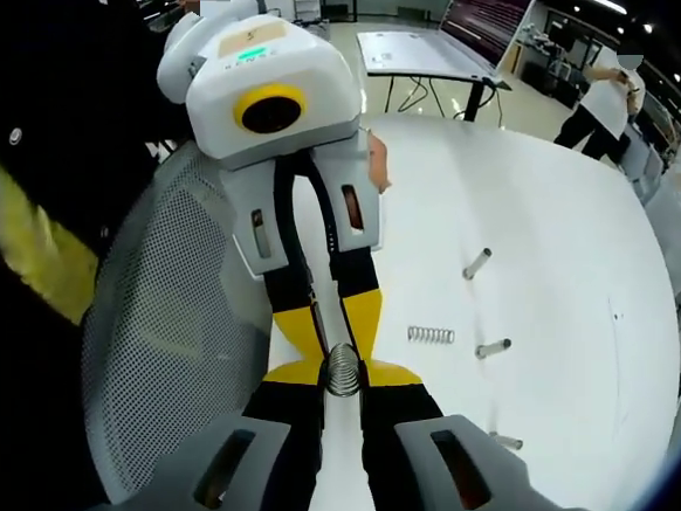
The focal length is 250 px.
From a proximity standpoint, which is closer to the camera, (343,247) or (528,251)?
(343,247)

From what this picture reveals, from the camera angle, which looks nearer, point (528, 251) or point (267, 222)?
point (267, 222)

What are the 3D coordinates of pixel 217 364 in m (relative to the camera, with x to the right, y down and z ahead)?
(-0.131, 0.116, 0.222)

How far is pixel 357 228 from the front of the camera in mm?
127

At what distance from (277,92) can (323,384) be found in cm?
11.1

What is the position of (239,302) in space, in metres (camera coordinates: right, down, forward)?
(-0.119, 0.055, 0.272)

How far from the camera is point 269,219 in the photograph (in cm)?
12.4

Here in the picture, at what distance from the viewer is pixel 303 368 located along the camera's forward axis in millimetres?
97

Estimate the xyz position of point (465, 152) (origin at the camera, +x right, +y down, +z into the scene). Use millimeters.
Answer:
(242, -198, 407)

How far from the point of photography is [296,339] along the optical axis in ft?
0.415

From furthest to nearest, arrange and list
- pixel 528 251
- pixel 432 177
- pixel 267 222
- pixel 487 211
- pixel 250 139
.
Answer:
pixel 432 177 > pixel 487 211 > pixel 528 251 > pixel 267 222 > pixel 250 139

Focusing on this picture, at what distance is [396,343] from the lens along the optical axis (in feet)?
0.834

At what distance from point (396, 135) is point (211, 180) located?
0.352m

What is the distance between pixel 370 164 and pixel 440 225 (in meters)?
0.236

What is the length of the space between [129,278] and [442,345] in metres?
0.322

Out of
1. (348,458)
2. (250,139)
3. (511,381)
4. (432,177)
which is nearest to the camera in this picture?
(250,139)

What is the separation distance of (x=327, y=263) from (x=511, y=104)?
3.132 meters

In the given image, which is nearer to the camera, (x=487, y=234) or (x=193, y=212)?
(x=193, y=212)

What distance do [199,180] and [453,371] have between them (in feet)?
1.127

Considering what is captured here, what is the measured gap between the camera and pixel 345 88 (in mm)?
75

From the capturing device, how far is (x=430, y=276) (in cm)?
29.0

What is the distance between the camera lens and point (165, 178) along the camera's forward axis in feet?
0.620

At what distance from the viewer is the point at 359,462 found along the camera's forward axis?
190mm
